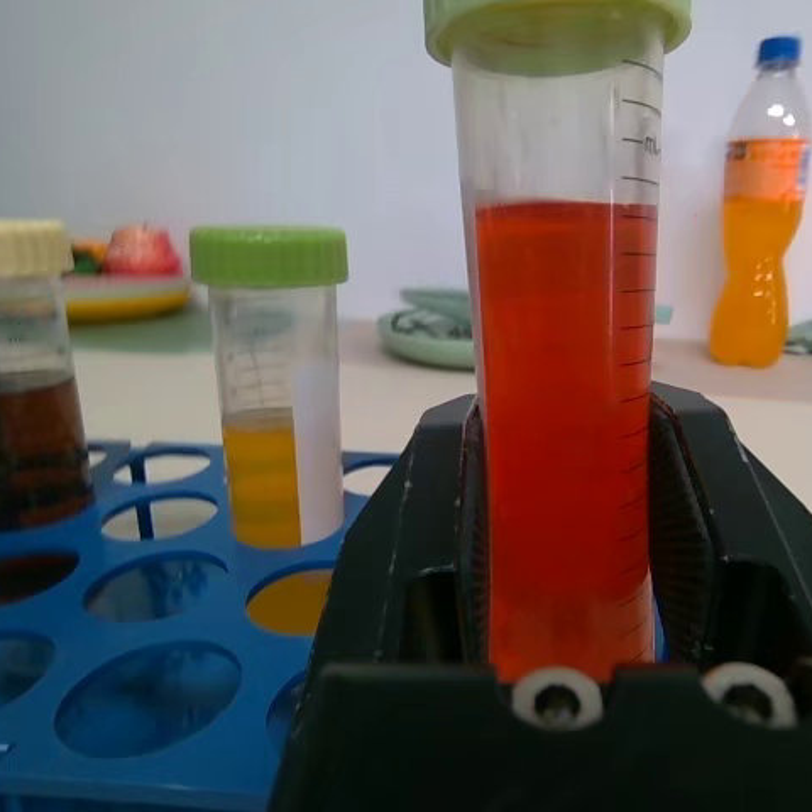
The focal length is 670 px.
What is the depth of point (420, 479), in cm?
7.7
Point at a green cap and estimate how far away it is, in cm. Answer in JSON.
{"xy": [254, 254], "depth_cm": 14.2}
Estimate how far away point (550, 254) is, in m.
0.079
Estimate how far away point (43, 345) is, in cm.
16.5
